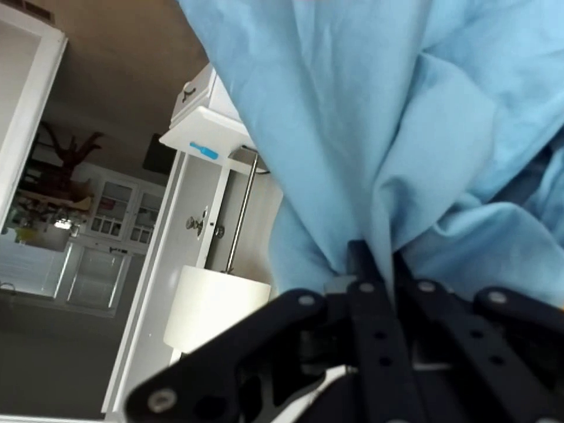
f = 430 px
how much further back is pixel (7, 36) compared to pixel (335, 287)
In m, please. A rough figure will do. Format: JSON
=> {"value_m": 2.0}
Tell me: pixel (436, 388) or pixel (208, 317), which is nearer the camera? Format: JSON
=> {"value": "pixel (436, 388)"}
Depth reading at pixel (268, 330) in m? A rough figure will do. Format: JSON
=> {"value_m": 0.1}
